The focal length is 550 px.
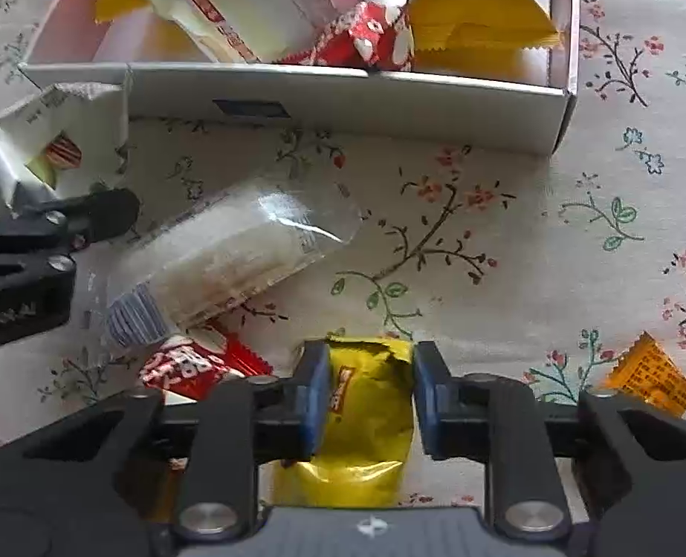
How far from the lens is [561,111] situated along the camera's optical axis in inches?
6.91

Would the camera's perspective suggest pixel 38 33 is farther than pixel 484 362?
Yes

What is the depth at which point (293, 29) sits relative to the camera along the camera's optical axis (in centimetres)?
22.8

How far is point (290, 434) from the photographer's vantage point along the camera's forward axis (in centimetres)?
9.3

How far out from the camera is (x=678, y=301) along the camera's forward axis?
0.615ft

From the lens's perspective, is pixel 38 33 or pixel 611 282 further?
pixel 38 33

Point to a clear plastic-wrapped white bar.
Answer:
[219,258]

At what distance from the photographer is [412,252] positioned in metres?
0.212

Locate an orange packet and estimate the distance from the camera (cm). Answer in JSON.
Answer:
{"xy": [672, 391], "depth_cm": 16.8}

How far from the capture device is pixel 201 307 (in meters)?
0.209

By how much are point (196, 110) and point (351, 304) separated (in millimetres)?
112

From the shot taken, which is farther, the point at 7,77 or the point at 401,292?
the point at 7,77

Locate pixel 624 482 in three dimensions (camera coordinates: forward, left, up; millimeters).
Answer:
(65, -38, -29)

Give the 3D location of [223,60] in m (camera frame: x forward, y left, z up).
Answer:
(0.228, 0.054, 0.096)

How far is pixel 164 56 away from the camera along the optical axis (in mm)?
263

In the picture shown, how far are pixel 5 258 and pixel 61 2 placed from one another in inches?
7.32

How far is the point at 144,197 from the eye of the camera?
24.7 centimetres

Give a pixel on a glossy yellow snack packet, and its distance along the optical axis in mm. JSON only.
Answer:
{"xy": [364, 414], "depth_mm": 134}

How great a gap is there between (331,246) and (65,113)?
109 mm

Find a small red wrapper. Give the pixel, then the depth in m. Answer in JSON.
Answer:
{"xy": [197, 365], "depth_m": 0.198}

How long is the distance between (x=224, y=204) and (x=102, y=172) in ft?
0.163
